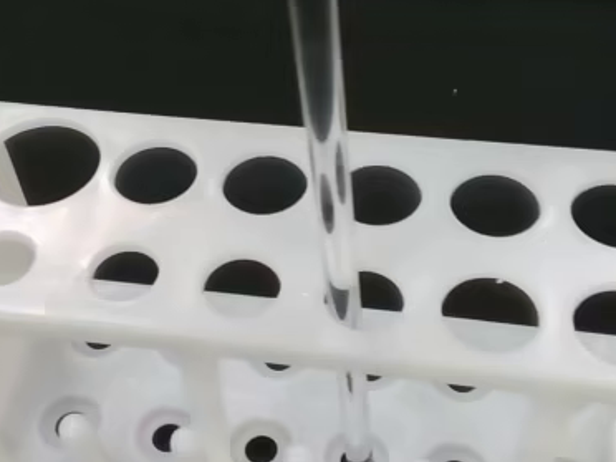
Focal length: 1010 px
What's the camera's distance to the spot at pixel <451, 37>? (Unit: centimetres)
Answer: about 42.1 centimetres
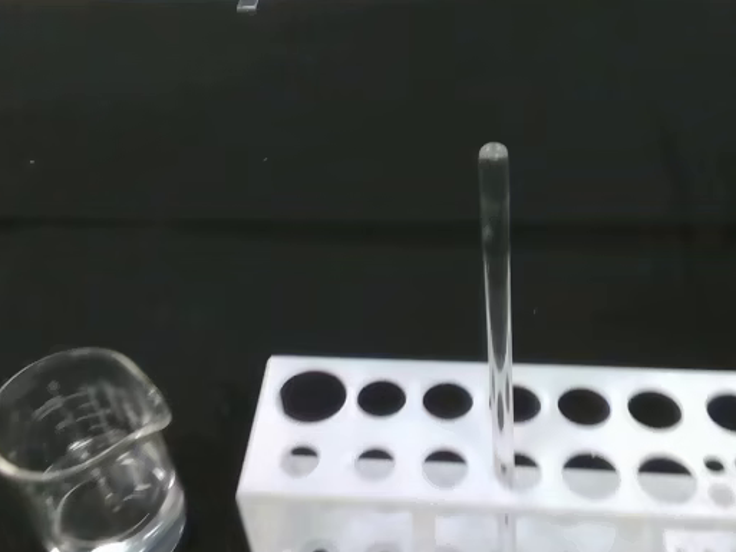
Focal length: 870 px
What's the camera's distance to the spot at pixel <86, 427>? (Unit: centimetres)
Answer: about 42.8 centimetres
